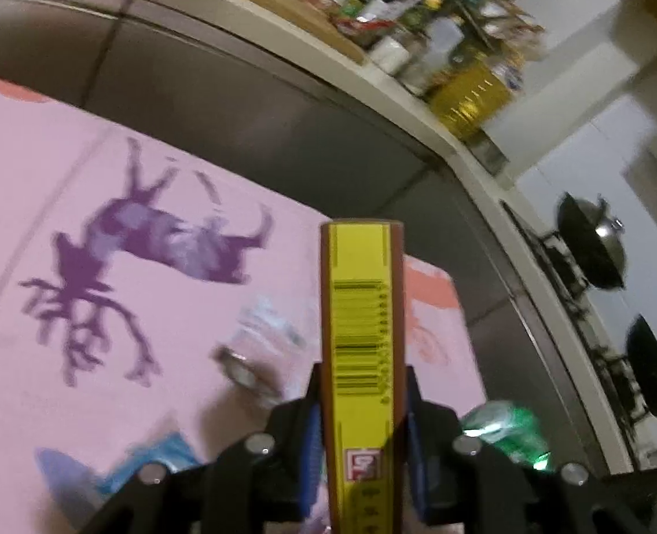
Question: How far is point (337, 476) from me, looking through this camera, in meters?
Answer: 0.087 m.

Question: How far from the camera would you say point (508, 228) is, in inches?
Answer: 27.3 in.

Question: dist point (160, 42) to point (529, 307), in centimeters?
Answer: 79.9 cm.

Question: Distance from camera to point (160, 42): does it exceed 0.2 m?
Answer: Yes.

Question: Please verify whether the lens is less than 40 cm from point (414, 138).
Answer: No.

